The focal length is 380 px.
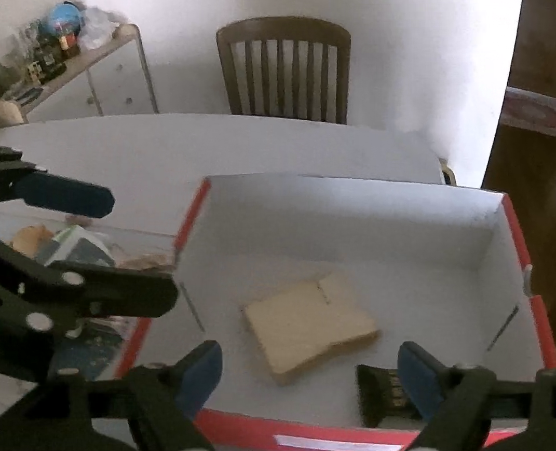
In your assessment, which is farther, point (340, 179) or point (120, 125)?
point (120, 125)

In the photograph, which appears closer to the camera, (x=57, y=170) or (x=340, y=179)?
(x=340, y=179)

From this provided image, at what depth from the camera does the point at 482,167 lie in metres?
1.219

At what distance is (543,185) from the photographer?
1542mm

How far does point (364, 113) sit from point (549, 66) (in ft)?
6.142

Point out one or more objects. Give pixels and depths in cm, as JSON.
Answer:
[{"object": "wooden chair", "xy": [286, 70], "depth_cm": 116.7}, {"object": "sideboard", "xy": [107, 80], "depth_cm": 110.4}, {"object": "small black snack packet", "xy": [380, 396], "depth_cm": 24.8}]

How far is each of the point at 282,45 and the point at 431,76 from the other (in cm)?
46.6

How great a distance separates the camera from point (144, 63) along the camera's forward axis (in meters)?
1.271

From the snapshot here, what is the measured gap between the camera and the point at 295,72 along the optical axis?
1.159 metres

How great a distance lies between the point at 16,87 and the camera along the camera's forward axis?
934 mm

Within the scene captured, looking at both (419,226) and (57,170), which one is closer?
(419,226)

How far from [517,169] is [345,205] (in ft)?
5.720

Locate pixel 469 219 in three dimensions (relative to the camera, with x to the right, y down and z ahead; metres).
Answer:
(0.170, -0.008, 0.318)

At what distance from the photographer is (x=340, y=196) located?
333 mm

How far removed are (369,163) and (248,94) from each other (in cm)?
86.0

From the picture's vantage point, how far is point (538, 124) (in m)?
1.896

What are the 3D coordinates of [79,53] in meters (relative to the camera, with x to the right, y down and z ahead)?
(-0.691, -0.603, 1.117)

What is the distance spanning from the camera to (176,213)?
0.470 metres
